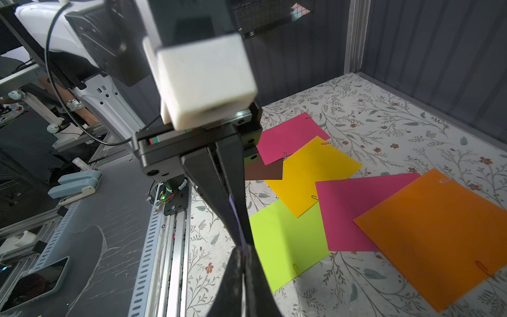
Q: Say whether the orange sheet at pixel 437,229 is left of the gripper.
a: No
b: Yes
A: a
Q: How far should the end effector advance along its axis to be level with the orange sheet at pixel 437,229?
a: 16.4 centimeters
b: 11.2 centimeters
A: a
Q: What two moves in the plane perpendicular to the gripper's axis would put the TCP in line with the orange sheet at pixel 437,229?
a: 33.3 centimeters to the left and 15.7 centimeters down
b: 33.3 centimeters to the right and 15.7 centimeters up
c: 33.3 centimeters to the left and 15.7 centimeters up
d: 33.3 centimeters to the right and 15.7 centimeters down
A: d
